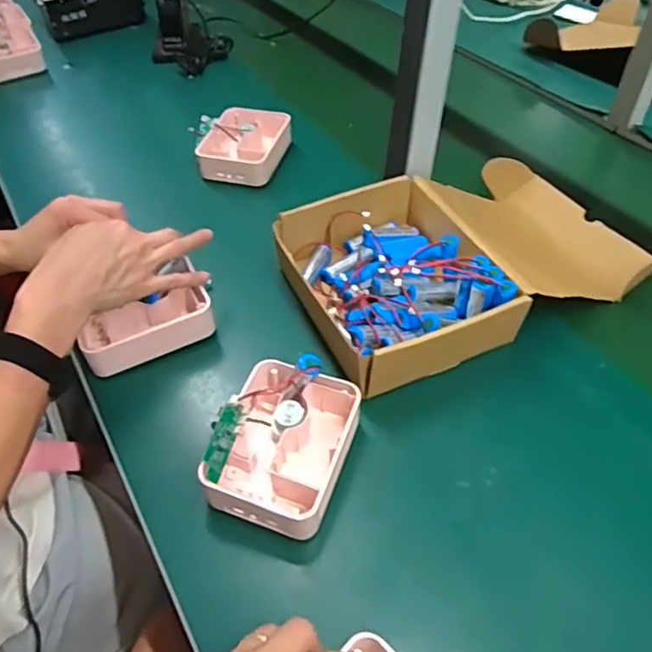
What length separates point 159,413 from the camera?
24.42 inches

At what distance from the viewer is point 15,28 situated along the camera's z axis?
3.486 ft

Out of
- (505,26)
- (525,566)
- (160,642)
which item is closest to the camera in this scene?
(525,566)

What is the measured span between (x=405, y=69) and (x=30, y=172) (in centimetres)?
63.1

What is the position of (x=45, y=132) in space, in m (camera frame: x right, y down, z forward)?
(-0.464, -0.321, 0.973)

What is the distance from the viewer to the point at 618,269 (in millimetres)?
679

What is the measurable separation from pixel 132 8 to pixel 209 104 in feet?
1.113

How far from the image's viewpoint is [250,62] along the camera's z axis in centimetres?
104.0

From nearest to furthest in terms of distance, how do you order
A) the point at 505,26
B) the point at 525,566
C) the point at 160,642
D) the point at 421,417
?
the point at 525,566 < the point at 421,417 < the point at 160,642 < the point at 505,26

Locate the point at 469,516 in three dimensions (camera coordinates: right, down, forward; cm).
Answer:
(11.7, 15.2, 51.7)

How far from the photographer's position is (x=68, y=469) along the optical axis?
2.273 ft

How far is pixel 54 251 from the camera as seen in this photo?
20.66 inches

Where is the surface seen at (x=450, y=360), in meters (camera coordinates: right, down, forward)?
(0.119, 0.031, 0.592)

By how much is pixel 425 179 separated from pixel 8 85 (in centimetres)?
76.0

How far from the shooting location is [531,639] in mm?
472

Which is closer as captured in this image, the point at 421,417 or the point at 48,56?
the point at 421,417

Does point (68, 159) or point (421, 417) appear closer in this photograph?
point (421, 417)

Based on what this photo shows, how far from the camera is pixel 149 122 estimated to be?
993 millimetres

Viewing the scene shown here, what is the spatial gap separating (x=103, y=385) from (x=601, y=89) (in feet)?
3.372

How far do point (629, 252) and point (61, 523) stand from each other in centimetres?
67.7

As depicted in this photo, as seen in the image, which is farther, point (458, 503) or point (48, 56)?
point (48, 56)

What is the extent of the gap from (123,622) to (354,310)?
0.428 m

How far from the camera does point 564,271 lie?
0.695m
